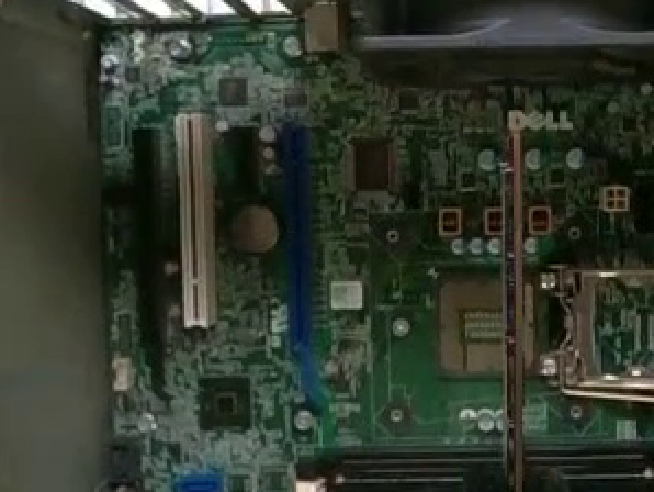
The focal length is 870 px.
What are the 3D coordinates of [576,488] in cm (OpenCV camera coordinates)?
(10.3, 10.0, 34.8)

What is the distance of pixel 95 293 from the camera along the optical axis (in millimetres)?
375

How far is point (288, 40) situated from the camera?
1.177 feet

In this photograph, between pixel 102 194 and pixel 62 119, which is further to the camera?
pixel 102 194

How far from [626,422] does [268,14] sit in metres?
0.23

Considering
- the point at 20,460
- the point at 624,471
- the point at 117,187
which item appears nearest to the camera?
the point at 20,460

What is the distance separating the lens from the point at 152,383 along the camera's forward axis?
1.223ft

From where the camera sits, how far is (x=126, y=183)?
37.4 centimetres

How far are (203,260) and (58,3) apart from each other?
0.362 feet

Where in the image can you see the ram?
(514, 328)

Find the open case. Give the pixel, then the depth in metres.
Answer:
[14,352], 0.314 metres

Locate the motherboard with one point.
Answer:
[385, 266]

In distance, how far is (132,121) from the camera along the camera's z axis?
373 mm

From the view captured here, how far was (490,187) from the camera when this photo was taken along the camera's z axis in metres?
0.35

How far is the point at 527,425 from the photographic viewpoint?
14.03 inches

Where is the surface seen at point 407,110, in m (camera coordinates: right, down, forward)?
(0.033, -0.055, 0.354)

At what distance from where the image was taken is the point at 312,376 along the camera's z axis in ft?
1.21

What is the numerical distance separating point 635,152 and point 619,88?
0.03 metres

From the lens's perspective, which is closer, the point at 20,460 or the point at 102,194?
the point at 20,460

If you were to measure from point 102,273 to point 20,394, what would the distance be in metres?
0.07
